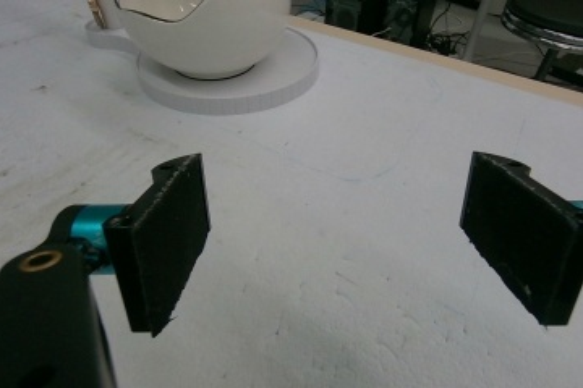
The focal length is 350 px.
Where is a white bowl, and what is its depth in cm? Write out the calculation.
Position in the image: (208, 37)
Edge pixels: (131, 39), (279, 39)
Apparent span = 279 - 131 = 148 px
Physical span ≈ 11.0 cm
Distance = focal length * physical span / apparent span = 350 * 11.0 / 148 = 26.0 cm
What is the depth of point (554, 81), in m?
1.86
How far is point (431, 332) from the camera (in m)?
0.16
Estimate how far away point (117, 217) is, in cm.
7.5
